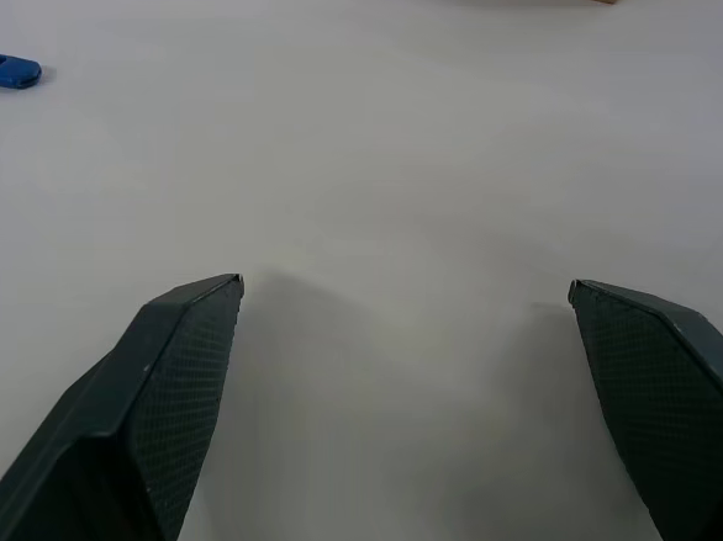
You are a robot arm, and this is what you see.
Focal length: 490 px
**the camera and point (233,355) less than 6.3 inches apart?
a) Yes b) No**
a)

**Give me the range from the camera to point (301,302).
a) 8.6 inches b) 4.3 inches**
b)

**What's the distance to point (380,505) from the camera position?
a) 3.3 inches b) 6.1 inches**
a)

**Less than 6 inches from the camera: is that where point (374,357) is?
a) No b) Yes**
b)

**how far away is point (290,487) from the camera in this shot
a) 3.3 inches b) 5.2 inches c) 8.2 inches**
a)

